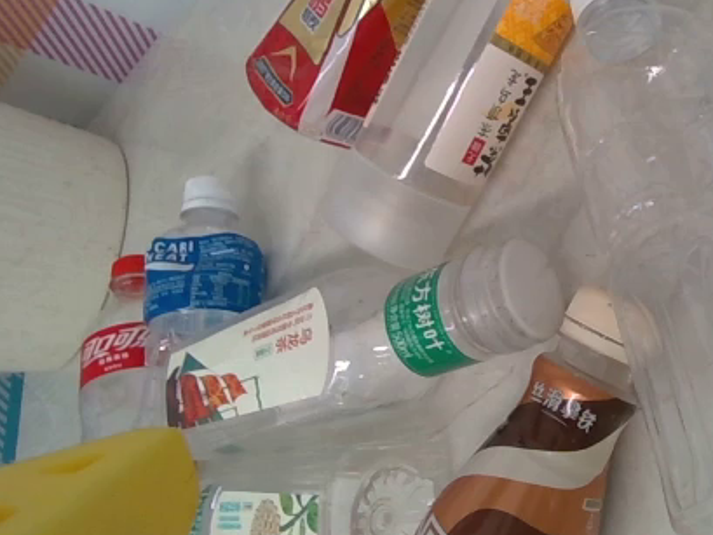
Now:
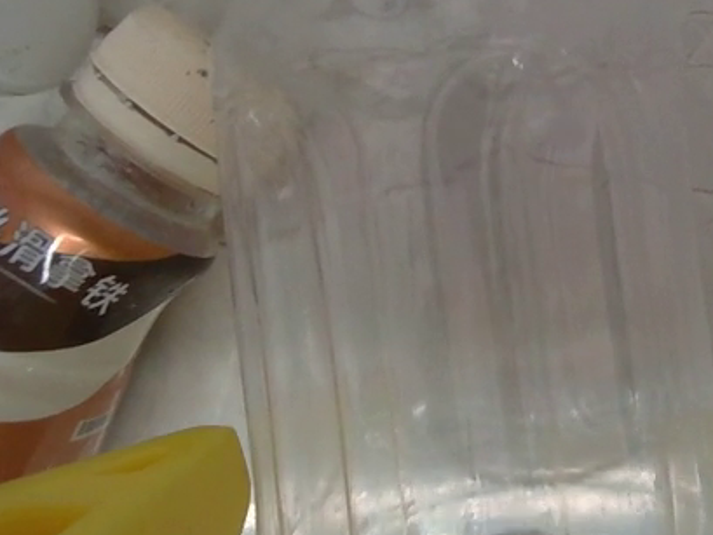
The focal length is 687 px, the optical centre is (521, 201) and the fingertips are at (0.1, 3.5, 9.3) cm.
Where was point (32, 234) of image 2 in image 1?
[554, 392]
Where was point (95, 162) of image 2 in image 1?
[577, 360]
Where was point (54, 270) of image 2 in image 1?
[565, 409]
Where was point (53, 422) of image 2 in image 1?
[578, 492]
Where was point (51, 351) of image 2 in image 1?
[573, 451]
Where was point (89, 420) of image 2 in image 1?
[592, 500]
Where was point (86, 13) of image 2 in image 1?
[559, 302]
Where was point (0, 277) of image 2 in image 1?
[546, 416]
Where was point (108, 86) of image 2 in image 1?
[575, 322]
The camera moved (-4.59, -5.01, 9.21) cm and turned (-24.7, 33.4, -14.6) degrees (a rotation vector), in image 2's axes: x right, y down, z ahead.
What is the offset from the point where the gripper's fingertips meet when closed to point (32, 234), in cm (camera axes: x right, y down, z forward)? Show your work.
In image 1: (554, 392)
Lens distortion: small
Without the rotation = (554, 392) rotated by (24.7, -33.4, 14.6) degrees = (98, 34)
Parallax in y = 34 - 234 = -200 px
Pixels from centre = 34 - 201 = -167 px
Depth = (focal length × move down - pixels from centre × move ahead) / parallax = (687 × (-5.01) - (-167) × 9.21) / (-200) = (-3441.87 - (-1538.07)) / (-200) = -1903.8 / (-200) = 9.5 cm
Right of the camera = (x - centre x) × depth / focal length = (32 - 521) × 9.5 / 687 = -6.8 cm
Down from the camera = (y - centre y) × depth / focal length = (234 - 201) × 9.5 / 687 = 0.5 cm
Offset = (right, down, depth) - fingertips = (-6.8, 0.5, 9.5) - (0.1, 3.5, 9.3) = (-6.9, -3.0, 0.2) cm
Is that point where the fingertips would close? no
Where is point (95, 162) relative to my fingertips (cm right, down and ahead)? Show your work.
In image 1: (577, 360)
Lens distortion: small
Without the rotation = (577, 360) rotated by (24.7, -33.4, 14.6) degrees = (134, 6)
Parallax in y = 6 - 162 = -156 px
Pixels from centre = 6 - 201 = -195 px
Depth = (focal length × move down - pixels from centre × move ahead) / parallax = (687 × (-5.01) - (-195) × 9.21) / (-156) = (-3441.87 - (-1795.95)) / (-156) = -1645.92 / (-156) = 10.6 cm
Right of the camera = (x - centre x) × depth / focal length = (95 - 521) × 10.6 / 687 = -6.6 cm
Down from the camera = (y - centre y) × depth / focal length = (162 - 201) × 10.6 / 687 = -0.6 cm
Offset = (right, down, depth) - fingertips = (-6.6, -0.6, 10.6) - (0.1, 3.5, 9.3) = (-6.7, -4.1, 1.3) cm
Is that point where the fingertips would close? no
